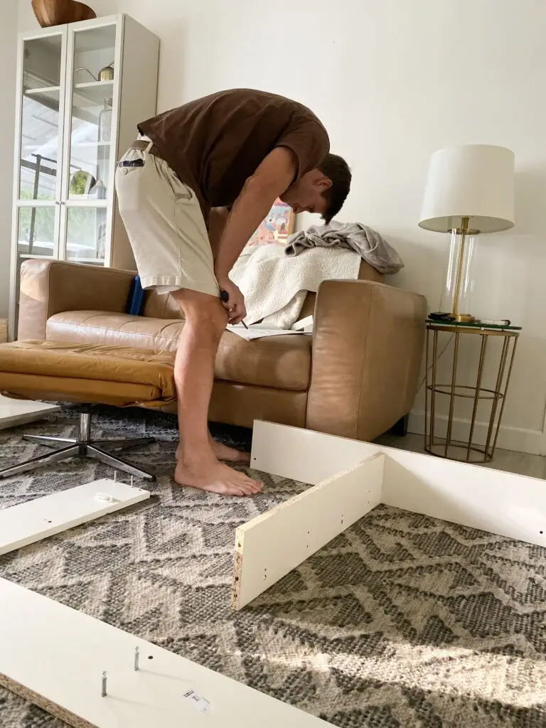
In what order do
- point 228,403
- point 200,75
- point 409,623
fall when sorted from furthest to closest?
point 200,75 > point 228,403 > point 409,623

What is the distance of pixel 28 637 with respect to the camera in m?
0.73

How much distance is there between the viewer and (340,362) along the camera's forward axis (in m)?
1.55

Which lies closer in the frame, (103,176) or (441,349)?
(441,349)

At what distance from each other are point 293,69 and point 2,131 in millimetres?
1934

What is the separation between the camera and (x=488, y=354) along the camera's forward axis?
223 centimetres

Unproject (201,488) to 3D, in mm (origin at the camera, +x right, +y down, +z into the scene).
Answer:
(-180, 313, 1396)

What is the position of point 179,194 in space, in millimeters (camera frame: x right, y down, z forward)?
(-228, -413, 1354)

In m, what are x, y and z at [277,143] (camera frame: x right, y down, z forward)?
(0.01, -0.52, 1.31)

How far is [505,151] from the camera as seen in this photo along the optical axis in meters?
1.90

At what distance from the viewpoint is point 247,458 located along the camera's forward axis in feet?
5.42

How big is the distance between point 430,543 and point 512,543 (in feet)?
0.64

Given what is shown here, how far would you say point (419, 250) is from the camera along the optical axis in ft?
7.73

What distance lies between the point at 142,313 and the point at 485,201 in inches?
58.4

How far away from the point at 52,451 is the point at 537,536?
123cm

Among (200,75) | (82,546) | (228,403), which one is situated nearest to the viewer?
(82,546)

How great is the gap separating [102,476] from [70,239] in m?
2.04

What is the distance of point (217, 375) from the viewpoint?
1717 mm

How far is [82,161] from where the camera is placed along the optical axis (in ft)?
10.0

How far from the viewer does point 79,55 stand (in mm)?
3023

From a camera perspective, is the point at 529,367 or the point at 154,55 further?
the point at 154,55

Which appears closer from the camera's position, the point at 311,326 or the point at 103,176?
the point at 311,326

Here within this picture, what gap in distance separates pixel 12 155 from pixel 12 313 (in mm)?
1097
